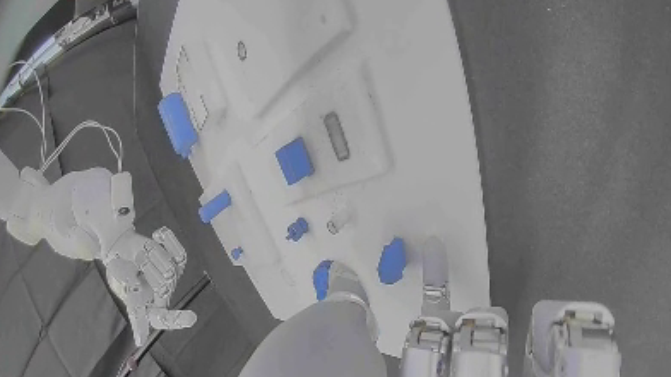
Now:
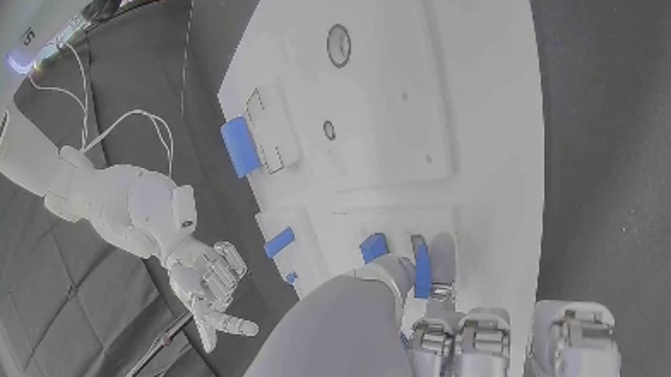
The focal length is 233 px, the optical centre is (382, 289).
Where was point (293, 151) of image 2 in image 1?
[218, 96]
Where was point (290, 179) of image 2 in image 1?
[221, 135]
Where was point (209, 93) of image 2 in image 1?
[153, 90]
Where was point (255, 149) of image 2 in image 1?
[190, 120]
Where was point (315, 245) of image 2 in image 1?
[250, 199]
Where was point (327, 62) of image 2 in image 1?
out of view
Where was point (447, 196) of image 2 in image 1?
[353, 56]
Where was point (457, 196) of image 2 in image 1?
[363, 50]
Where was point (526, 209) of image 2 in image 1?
[435, 26]
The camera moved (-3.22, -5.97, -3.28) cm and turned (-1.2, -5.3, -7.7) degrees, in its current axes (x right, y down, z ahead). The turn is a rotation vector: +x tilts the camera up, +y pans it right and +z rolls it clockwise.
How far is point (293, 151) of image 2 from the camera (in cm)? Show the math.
In image 1: (218, 96)
Lens distortion: too large to triangulate
Estimated depth ≈ 20.2 cm
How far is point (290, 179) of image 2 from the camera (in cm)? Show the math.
In image 1: (221, 135)
Lens distortion: too large to triangulate
Estimated depth ≈ 24.2 cm
